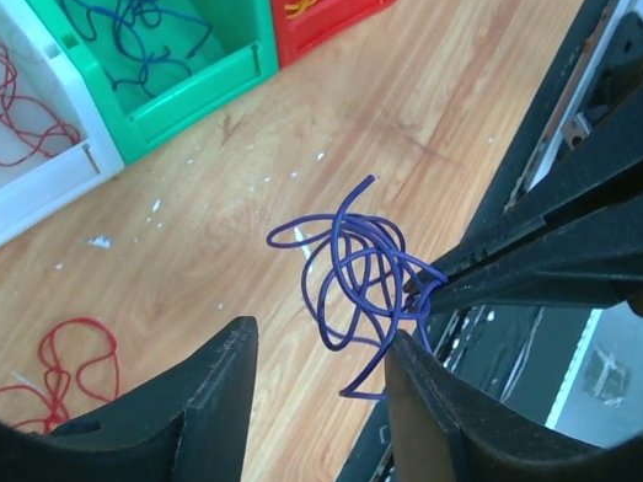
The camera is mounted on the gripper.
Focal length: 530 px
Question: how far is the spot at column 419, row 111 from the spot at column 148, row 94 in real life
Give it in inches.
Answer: The spot at column 148, row 94 and the spot at column 419, row 111 sit about 8.5 inches from each other.

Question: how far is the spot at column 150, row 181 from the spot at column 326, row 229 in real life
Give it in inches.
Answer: The spot at column 326, row 229 and the spot at column 150, row 181 sit about 5.1 inches from each other.

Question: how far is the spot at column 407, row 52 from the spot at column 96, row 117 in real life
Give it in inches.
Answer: The spot at column 96, row 117 and the spot at column 407, row 52 sit about 10.4 inches from each other.

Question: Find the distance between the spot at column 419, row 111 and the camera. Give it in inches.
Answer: From the lens, the spot at column 419, row 111 is about 17.4 inches away.

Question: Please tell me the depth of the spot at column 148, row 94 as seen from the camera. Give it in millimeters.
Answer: The spot at column 148, row 94 sits 347 millimeters from the camera.

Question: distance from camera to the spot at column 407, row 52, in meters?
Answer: Relative to the camera, the spot at column 407, row 52 sits at a depth of 0.445 meters.

